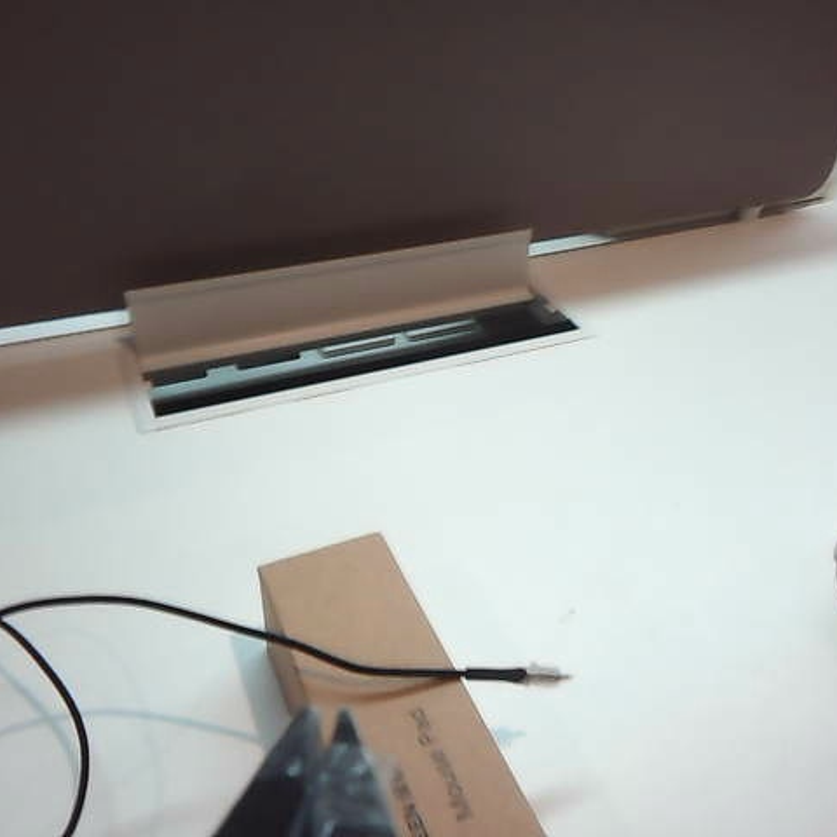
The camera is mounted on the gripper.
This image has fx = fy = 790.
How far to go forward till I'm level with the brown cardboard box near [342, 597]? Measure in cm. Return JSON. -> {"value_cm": 22.4}
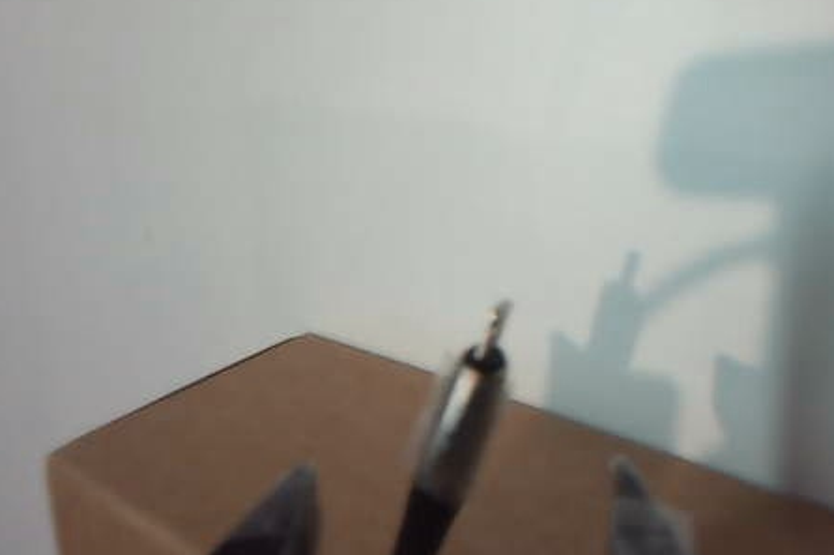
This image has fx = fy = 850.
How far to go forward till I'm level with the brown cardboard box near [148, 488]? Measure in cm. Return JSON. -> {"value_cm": 4.1}
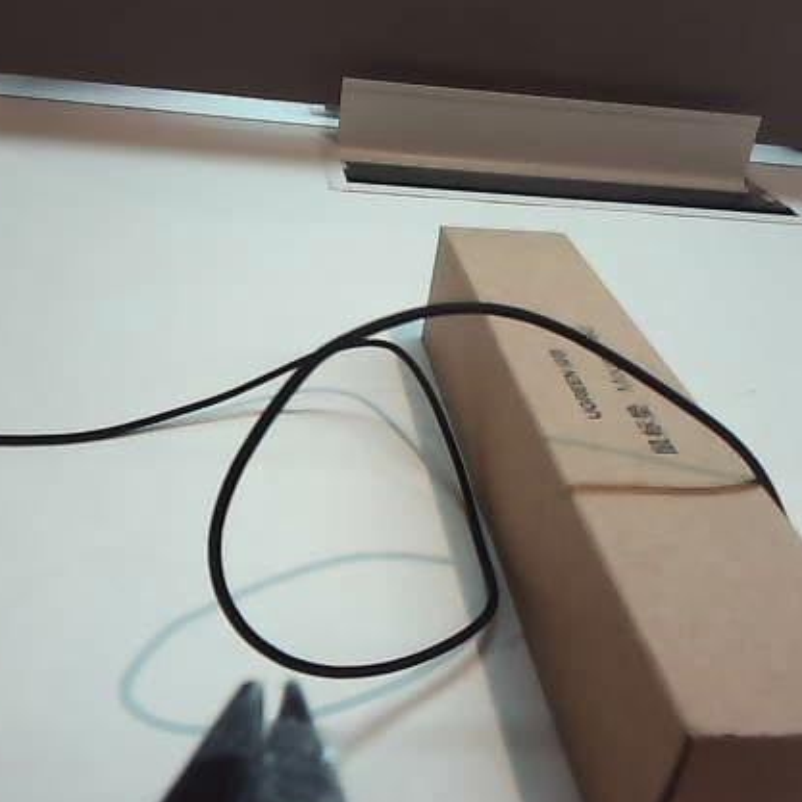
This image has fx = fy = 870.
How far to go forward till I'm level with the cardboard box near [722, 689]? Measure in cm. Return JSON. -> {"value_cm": 7.9}
